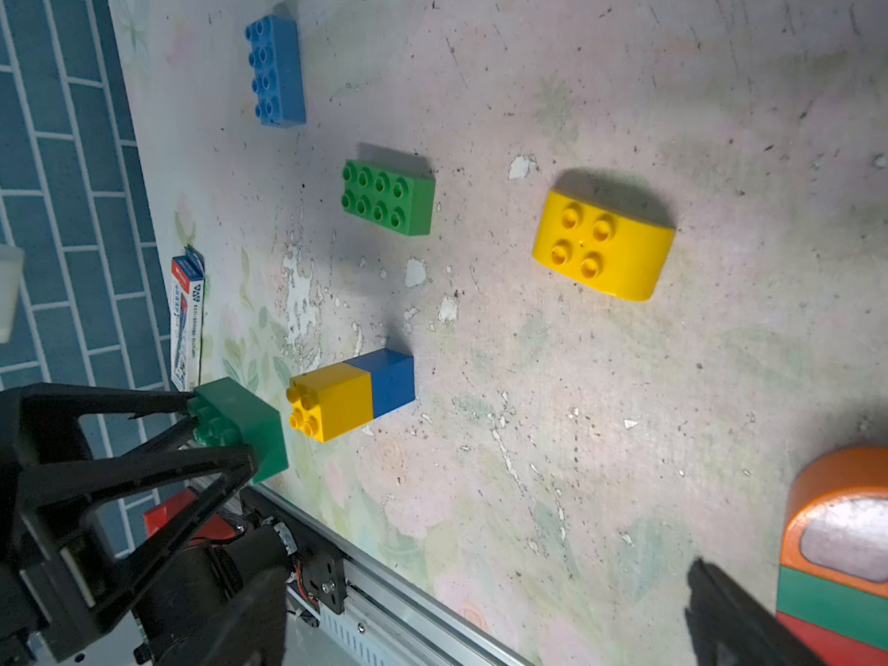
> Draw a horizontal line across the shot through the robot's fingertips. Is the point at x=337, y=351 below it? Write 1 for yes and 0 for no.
0
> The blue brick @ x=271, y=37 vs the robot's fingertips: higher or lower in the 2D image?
higher
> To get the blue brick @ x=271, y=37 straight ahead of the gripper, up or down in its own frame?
up
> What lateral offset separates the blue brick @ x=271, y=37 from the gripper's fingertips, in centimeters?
left: 14.9
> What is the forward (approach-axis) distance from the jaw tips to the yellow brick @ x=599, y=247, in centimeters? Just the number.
13.0
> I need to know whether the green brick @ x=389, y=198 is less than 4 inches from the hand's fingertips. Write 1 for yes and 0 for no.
0
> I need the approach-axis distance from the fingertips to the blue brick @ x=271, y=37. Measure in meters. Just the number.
0.306
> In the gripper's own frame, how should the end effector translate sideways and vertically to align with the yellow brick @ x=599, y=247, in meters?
right: 0.053, then up: 0.032
